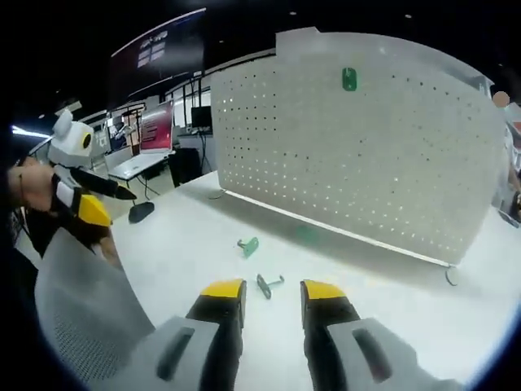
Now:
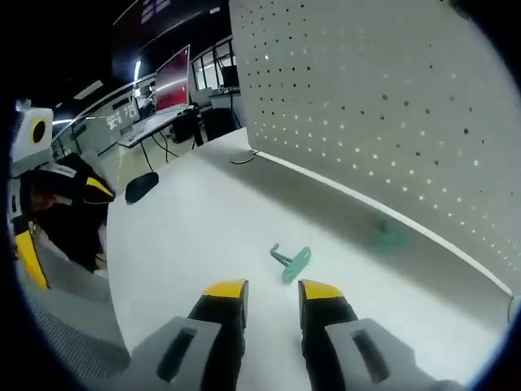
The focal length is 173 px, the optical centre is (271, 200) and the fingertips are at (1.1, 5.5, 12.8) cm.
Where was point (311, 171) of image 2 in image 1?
[270, 205]
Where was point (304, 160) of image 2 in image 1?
[262, 196]
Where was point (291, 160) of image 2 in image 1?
[254, 197]
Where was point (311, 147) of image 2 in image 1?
[271, 188]
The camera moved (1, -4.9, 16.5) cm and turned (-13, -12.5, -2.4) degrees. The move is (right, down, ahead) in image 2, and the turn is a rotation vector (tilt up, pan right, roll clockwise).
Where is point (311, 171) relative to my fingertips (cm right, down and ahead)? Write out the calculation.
In image 1: (270, 205)
Lens distortion: small
With the camera's turn undone = (270, 205) rotated by (13, 12.5, 2.4) degrees = (309, 166)
Shift in y = 166 − 171 = -5 px, too small to triangulate
Depth ≈ 28.3 cm
Right of the camera ≈ 6.8 cm
Down from the camera ≈ -4.9 cm
Offset = (right, down, depth) − fingertips = (6.8, -4.9, 28.3) − (1.1, 5.5, 12.8) = (5.7, -10.4, 15.5) cm
Would the fingertips close on that exact spot? no
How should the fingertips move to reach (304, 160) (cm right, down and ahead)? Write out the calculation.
In image 1: (262, 196)
Lens distortion: small
With the camera's turn undone = (262, 196) rotated by (13, 12.5, 2.4) degrees = (302, 156)
Shift in y = 156 − 160 = -4 px, too small to triangulate
Depth ≈ 28.1 cm
Right of the camera ≈ 5.7 cm
Down from the camera ≈ -6.6 cm
Offset = (right, down, depth) − fingertips = (5.7, -6.6, 28.1) − (1.1, 5.5, 12.8) = (4.6, -12.1, 15.3) cm
Would the fingertips close on that exact spot? no
